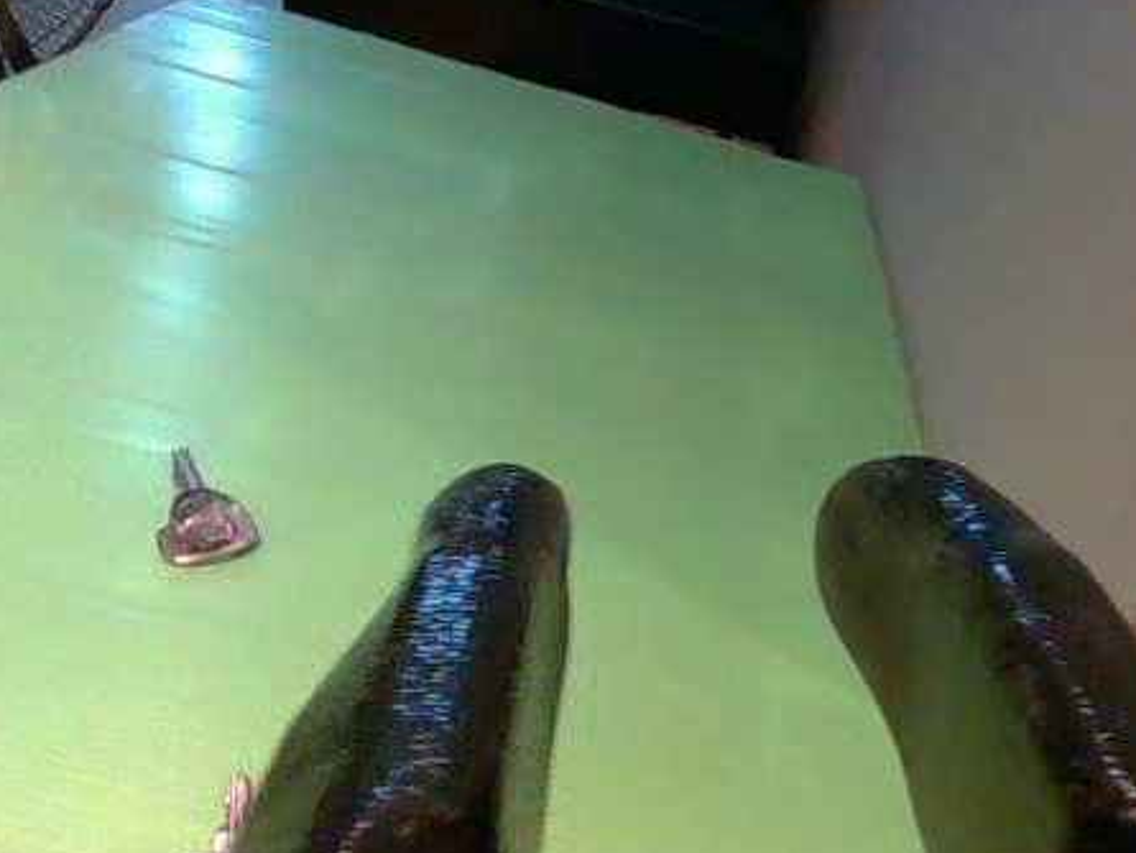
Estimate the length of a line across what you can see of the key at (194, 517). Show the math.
True size ≈ 2.5 cm
Endpoints: (161, 551), (219, 493)
Size in the image = sqrt((219 - 161)^2 + (551 - 493)^2) = 82 px
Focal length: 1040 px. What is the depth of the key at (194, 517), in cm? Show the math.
Depth = focal length * true size / size in the image = 1040 * 2.5 / 82 = 31.7 cm
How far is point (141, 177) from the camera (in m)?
0.46
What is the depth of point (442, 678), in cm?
6.5
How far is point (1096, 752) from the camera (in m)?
0.06
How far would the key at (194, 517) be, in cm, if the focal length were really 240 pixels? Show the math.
Depth = focal length * true size / size in the image = 240 * 2.5 / 82 = 7.3 cm
